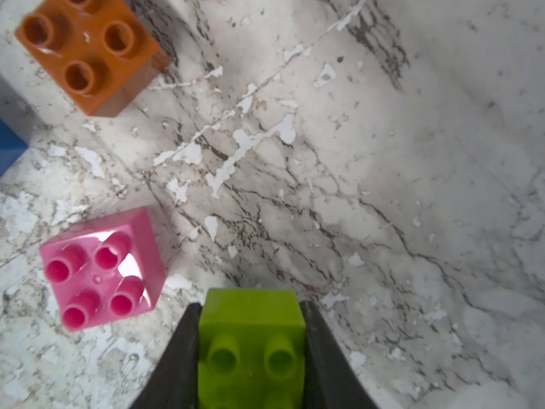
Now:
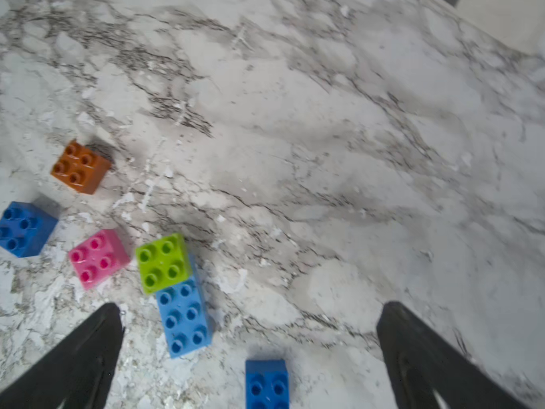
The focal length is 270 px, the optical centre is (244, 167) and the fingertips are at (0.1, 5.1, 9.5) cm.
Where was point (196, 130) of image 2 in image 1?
[375, 60]
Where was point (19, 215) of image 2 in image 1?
out of view
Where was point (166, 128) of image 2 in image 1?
[314, 26]
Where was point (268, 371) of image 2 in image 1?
out of view
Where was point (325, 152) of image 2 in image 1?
out of view
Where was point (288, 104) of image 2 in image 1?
out of view
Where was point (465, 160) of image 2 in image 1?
out of view
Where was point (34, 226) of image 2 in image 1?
out of view
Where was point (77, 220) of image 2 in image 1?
[70, 162]
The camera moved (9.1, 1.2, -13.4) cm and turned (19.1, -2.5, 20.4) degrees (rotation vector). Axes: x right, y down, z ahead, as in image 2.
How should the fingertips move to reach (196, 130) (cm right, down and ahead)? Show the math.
In image 1: (375, 60)
Lens distortion: small
With the camera's turn undone = (375, 60) rotated by (-19.1, 2.5, -20.4) degrees = (349, 115)
Shift in x = 349 - 196 = 153 px
Pixels from centre = 349 - 244 = 105 px
Depth = (focal length × move right - pixels from centre × move ahead) / shift = (270 × 9.1 - 105 × (-13.4)) / 153 = (2457 - (-1407)) / 153 = 3864 / 153 = 25.3 cm
Right of the camera ≈ -4.4 cm
Down from the camera ≈ -3.2 cm
Offset = (right, down, depth) - fingertips = (-4.4, -3.2, 25.3) - (0.1, 5.1, 9.5) = (-4.5, -8.3, 15.8) cm
Between the fingers? no
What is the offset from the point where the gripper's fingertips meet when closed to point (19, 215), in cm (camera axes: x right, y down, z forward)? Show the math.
In image 1: out of view, so can't triangulate
Depth ≈ 21.6 cm
Right of the camera ≈ -18.1 cm
Down from the camera ≈ 3.6 cm
Offset = (right, down, depth) - fingertips = (-18.1, 3.6, 21.6) - (0.1, 5.1, 9.5) = (-18.2, -1.5, 12.1) cm
Between the fingers? no
